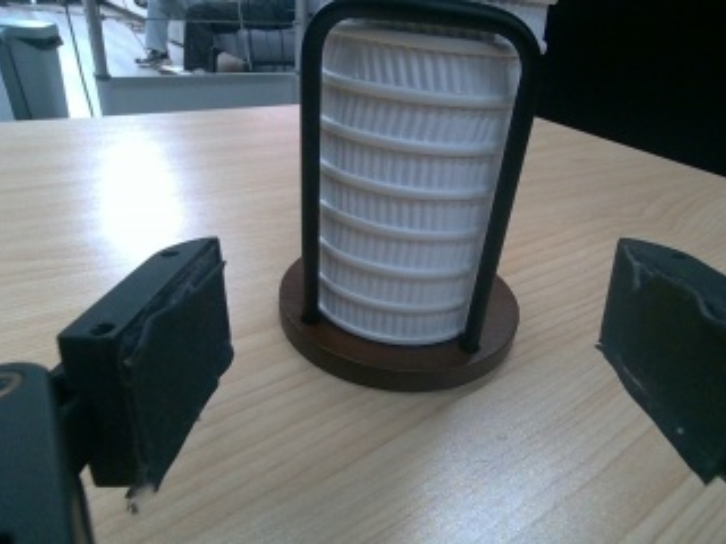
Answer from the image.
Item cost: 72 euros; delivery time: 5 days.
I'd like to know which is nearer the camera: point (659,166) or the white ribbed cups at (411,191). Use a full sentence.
Between the white ribbed cups at (411,191) and point (659,166), the nearer to the camera turns out to be the white ribbed cups at (411,191).
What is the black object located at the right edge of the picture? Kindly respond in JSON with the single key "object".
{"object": "gripper finger"}
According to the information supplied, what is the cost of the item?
The item costs 72 euros.
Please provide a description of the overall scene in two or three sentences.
A stack of white ribbed items stands in a holder with a dark metal frame and a round brown base, resting on a light wood-grain table. Two black gripper fingers extend into view from the left and right sides. Part of a seated person and some furnishings are visible in the background.
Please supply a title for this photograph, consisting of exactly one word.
Tabletop
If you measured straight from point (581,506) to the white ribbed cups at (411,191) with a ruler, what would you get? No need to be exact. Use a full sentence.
Point (581,506) and the white ribbed cups at (411,191) sit about 11 cm from each other.
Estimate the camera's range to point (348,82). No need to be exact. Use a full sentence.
Relative to the camera, point (348,82) sits at a depth of 15 cm.
